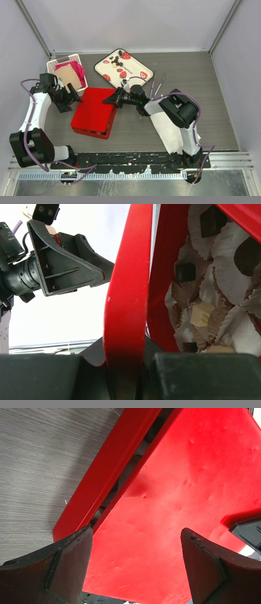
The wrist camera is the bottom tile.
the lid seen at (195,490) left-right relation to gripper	right
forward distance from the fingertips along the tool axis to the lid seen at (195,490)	4.7 cm
